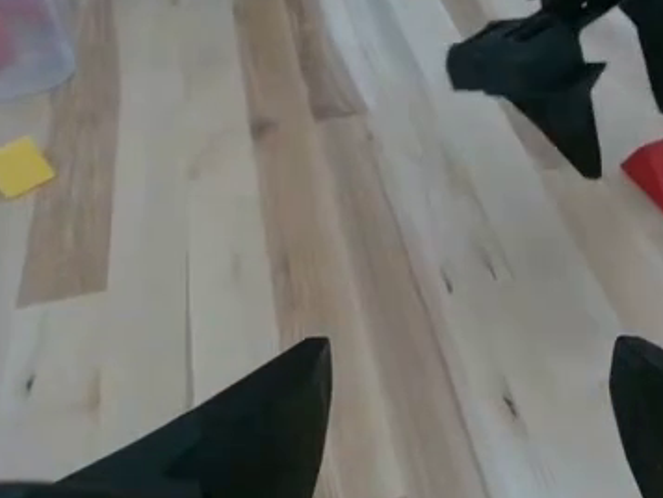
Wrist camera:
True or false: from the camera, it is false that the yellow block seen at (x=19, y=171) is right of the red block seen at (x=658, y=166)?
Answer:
True.
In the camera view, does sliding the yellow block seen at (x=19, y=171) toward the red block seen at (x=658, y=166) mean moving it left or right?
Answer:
Right.
